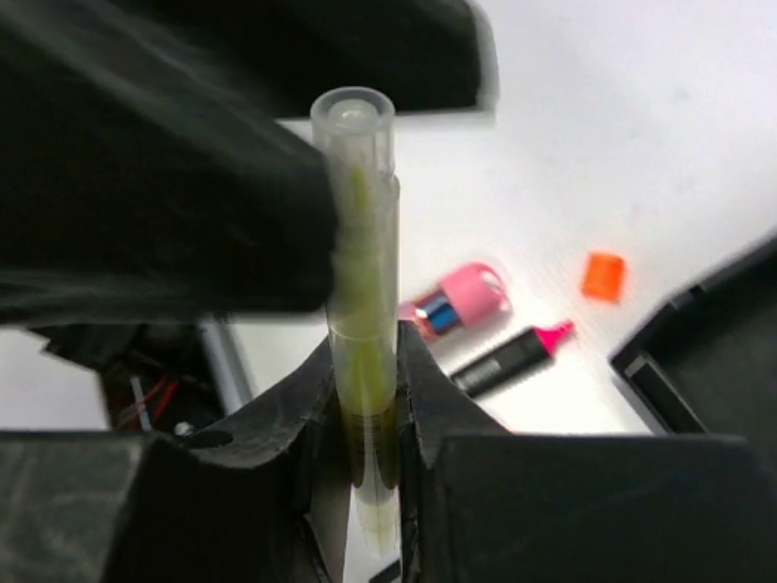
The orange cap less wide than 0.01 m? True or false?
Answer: False.
